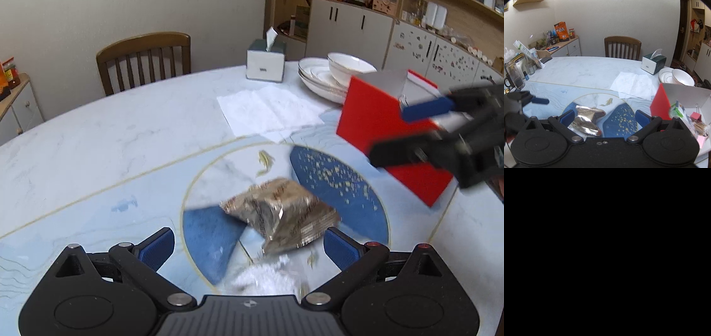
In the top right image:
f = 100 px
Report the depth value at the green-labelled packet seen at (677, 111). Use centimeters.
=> 18.4 centimeters.
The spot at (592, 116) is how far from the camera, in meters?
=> 0.243 meters.
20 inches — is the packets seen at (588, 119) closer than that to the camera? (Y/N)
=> Y.
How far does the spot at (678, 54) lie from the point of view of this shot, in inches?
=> 88.1 inches.
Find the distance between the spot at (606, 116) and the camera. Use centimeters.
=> 29.3 centimeters.
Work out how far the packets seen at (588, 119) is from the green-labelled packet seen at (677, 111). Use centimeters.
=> 22.8 centimeters.
